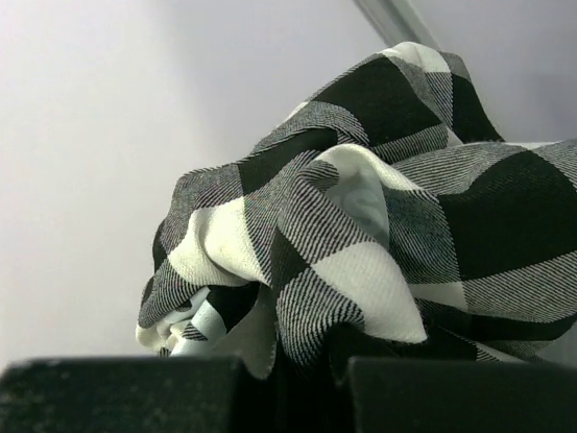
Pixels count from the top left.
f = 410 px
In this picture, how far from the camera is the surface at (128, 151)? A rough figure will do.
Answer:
~41 cm
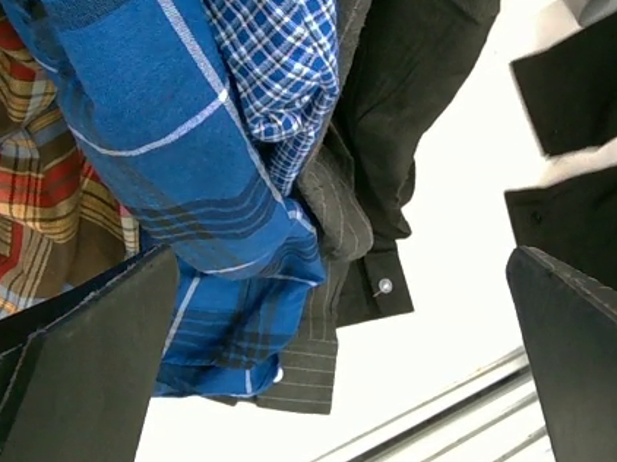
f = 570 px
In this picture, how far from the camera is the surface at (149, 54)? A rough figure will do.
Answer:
~15 cm
